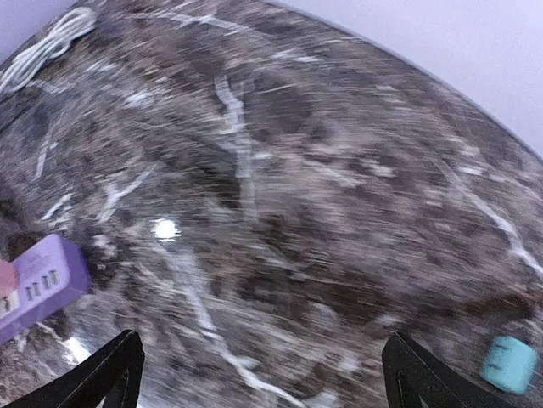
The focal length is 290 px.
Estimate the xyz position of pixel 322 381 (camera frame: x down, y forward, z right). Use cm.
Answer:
(12.3, 17.5, 4.2)

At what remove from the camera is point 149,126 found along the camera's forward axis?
25.7cm

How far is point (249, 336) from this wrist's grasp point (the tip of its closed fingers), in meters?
0.104

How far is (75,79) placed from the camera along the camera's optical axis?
29.4 cm

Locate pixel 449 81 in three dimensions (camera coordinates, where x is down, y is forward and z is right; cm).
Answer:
(-16.4, 30.9, 24.8)

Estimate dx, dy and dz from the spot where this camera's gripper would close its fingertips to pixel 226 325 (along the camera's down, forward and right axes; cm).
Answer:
(3.3, 9.8, -2.7)

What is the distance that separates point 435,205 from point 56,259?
0.312 meters

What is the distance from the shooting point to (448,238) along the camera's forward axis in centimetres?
21.2

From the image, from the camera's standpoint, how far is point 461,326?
0.184 metres

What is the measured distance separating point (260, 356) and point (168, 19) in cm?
40.6

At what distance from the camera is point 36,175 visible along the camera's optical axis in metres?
0.242

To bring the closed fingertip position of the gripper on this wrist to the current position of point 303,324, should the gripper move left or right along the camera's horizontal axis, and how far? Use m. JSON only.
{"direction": "right", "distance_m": 0.028}

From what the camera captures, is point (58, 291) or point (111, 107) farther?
point (111, 107)

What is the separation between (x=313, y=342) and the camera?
0.611 feet

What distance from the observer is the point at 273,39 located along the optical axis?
30.2cm

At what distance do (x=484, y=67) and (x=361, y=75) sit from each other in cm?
17.7

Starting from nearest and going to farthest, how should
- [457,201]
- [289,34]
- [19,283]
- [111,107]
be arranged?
[19,283], [457,201], [111,107], [289,34]

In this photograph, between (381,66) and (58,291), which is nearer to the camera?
(58,291)

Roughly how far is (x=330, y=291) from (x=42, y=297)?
0.217 meters

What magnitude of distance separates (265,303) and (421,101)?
0.838ft

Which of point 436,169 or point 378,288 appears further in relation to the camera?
point 436,169

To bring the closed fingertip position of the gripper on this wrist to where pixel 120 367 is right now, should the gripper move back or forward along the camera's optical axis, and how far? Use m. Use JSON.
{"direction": "back", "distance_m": 0.018}

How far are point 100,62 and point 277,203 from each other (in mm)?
294

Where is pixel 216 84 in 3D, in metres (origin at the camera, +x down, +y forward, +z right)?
(-0.121, 0.275, -0.047)

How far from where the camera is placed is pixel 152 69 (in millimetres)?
289

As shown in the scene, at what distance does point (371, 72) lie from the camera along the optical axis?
0.281m

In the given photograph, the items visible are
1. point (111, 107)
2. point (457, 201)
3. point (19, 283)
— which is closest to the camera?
point (19, 283)
